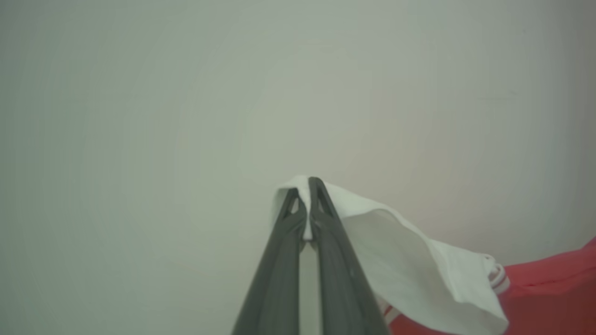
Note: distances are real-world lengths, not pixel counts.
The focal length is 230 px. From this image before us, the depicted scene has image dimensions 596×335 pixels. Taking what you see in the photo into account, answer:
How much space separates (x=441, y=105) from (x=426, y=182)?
128 mm

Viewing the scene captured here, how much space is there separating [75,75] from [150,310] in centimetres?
29.5

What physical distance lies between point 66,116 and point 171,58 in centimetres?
13.5

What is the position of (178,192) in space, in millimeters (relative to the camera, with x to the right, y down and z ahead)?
(-138, 18, 256)

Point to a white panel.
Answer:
(400, 251)

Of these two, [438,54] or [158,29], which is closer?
[158,29]

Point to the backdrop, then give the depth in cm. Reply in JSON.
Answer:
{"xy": [139, 117], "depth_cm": 26.1}

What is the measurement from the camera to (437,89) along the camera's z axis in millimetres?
355

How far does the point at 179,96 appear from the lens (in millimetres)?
278

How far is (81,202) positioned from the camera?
0.750 feet

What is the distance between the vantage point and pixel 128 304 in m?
0.248

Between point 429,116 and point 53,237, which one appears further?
point 429,116

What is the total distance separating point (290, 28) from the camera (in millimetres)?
297

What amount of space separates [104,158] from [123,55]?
13.4 cm

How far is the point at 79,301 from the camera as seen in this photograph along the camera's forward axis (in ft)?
0.763

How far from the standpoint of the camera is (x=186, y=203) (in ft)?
0.850

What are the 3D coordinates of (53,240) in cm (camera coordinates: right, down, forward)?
(-25.8, 6.7, 22.3)

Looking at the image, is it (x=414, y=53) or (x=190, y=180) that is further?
(x=414, y=53)

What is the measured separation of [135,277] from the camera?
249 millimetres
